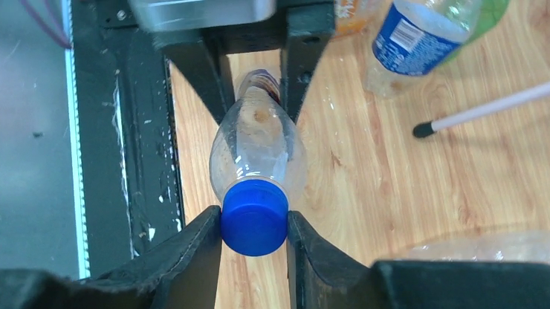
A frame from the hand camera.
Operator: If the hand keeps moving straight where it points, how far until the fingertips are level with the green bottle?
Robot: 0.271 m forward.
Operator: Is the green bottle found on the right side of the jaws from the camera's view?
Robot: yes
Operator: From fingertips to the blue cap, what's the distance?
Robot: The gap is 0.020 m.
